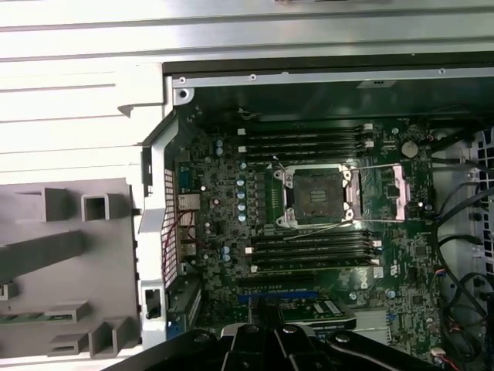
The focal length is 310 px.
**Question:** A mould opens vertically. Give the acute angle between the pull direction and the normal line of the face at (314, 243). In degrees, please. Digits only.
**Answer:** 1

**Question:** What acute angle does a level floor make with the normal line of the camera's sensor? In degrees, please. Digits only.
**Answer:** 87

